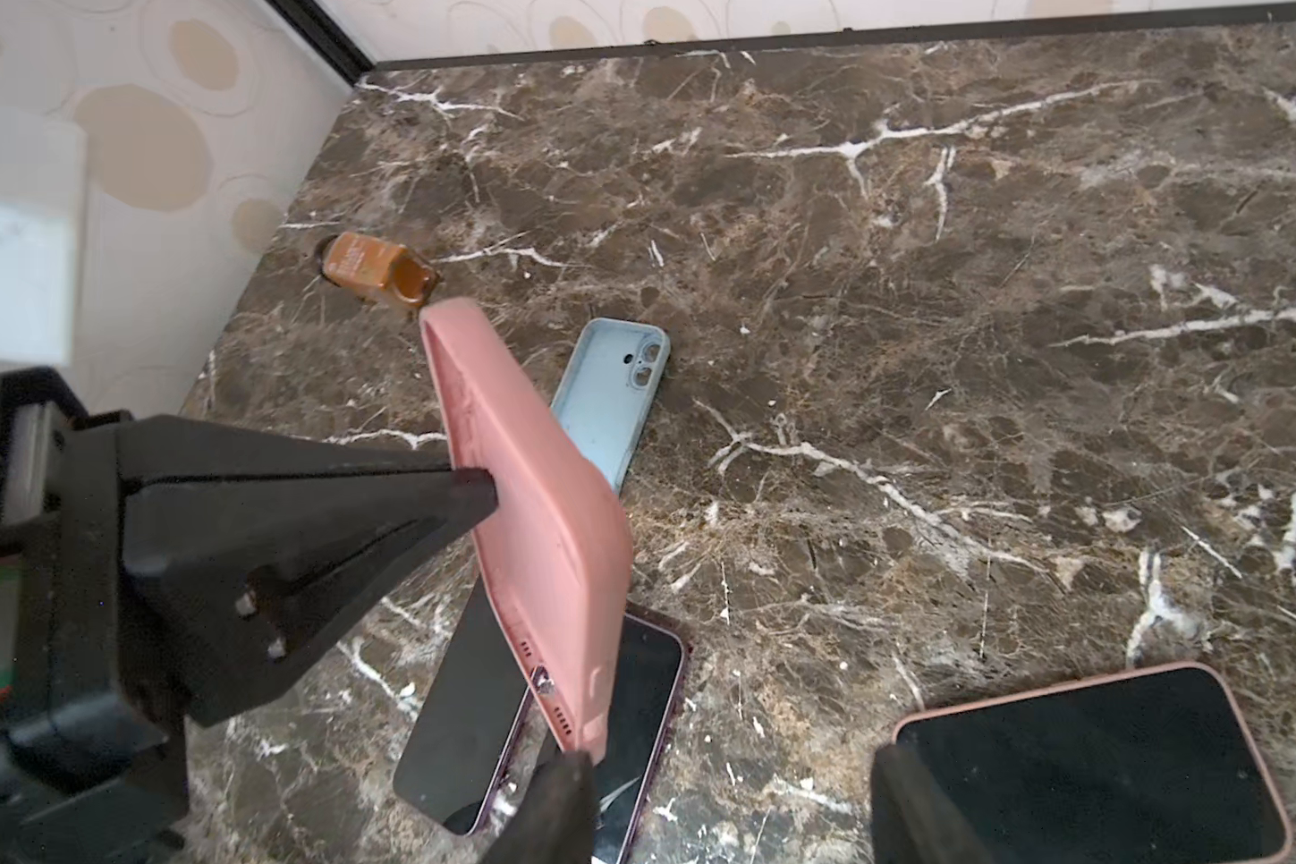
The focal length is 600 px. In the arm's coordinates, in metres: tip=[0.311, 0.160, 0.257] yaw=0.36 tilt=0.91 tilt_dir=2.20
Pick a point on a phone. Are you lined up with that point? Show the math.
Phone: at (1091, 770)
Spot straight below the gripper: (882, 729)
Error right in the image ≈ 0.092 m
Error up in the image ≈ -0.015 m
Image right, in the arm's axes = (cos(yaw), sin(yaw)) = (cos(0.36), sin(0.36)) = (0.936, 0.352)
Image up, in the arm's axes = (-sin(yaw), cos(yaw)) = (-0.352, 0.936)
Move = error right * image right + error up * image up = 0.092 * (0.936, 0.352) + (-0.015) * (-0.352, 0.936) = (0.091, 0.018) m
Goal = tip + move = (0.311, 0.160) + (0.091, 0.018) = (0.402, 0.178) m
Length of the move = sqrt(0.091^2 + 0.018^2) = 0.093 m
Lined up (within 0.02 m)? 0.093 >= 0.02, so no
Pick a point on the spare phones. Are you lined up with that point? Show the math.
Spare phones: at (469, 724)
Spot straight below the gripper: (882, 729)
Error right in the image ≈ -0.252 m
Error up in the image ≈ 0.003 m
Image right, in the arm's axes = (cos(yaw), sin(yaw)) = (cos(0.36), sin(0.36)) = (0.936, 0.352)
Image up, in the arm's axes = (-sin(yaw), cos(yaw)) = (-0.352, 0.936)
Move = error right * image right + error up * image up = -0.252 * (0.936, 0.352) + 0.003 * (-0.352, 0.936) = (-0.237, -0.086) m
Goal = tip + move = (0.311, 0.160) + (-0.237, -0.086) = (0.074, 0.074) m
Length of the move = sqrt((-0.237)^2 + (-0.086)^2) = 0.252 m
Lined up (within 0.02 m)? 0.252 >= 0.02, so no
